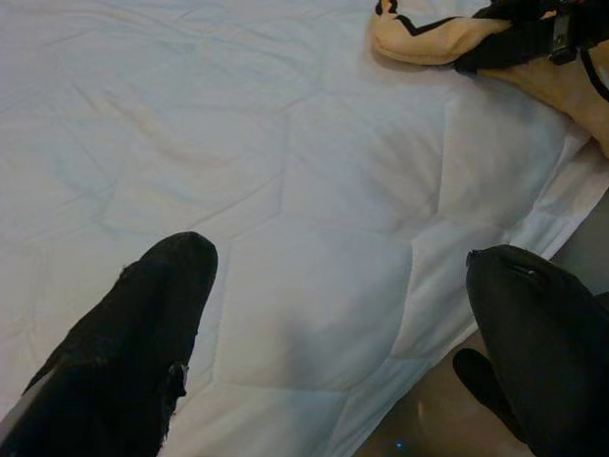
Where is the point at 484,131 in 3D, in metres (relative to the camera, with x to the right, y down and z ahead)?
(0.135, -0.072, 0.297)

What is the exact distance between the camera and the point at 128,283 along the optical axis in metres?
0.074

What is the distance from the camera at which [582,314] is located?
6.9cm

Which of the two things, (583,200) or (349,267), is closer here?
(349,267)

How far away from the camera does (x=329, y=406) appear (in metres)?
0.249

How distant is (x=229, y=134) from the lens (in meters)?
0.290

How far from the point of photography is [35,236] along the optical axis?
256 mm

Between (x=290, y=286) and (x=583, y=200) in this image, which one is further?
(x=583, y=200)

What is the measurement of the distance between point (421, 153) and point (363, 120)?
0.158 ft

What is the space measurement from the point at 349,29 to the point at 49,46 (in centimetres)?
26.5

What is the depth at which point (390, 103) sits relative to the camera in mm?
297

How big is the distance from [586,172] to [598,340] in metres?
0.353

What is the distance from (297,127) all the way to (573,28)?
0.582 feet

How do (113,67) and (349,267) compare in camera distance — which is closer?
(349,267)

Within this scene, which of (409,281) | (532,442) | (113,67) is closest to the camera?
(532,442)

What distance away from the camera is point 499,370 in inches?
3.20

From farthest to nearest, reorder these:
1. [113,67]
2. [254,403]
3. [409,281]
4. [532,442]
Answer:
[113,67] > [409,281] > [254,403] > [532,442]

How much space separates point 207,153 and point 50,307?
0.447ft

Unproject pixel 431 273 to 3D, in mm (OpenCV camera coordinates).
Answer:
(89, 31, 278)

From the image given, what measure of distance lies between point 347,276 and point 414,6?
0.222 m

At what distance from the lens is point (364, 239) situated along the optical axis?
26.3cm

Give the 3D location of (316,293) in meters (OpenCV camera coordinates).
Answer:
(0.007, 0.040, 0.246)

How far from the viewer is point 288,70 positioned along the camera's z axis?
31.7 cm
